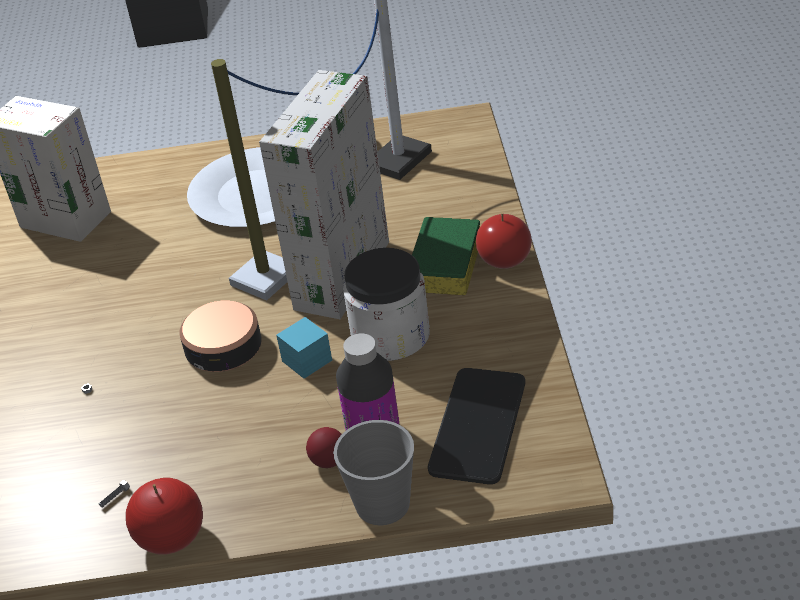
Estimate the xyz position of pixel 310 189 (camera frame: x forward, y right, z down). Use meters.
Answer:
(1.280, -0.091, -0.113)

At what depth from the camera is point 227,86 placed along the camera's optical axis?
128.6cm

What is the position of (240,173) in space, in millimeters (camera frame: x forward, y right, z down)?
(1353, -172, -136)

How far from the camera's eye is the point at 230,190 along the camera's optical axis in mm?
1597

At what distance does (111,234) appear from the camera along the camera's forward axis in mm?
1557

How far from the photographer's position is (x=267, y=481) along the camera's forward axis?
1.220m

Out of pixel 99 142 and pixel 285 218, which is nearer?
pixel 285 218

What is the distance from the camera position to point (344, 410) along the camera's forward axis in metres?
1.210

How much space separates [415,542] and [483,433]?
133 mm

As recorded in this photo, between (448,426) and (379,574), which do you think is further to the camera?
(379,574)

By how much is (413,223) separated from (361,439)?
16.31 inches

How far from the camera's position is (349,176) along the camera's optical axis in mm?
1345

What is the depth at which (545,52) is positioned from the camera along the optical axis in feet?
10.533

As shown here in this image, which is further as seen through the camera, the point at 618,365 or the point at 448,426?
the point at 618,365

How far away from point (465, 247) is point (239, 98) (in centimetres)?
188.9

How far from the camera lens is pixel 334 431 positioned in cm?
121.1

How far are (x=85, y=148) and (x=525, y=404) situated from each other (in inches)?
25.10

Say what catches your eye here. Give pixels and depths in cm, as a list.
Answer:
- phone [477, 426]: 123.6 cm
- can [220, 336]: 133.6 cm
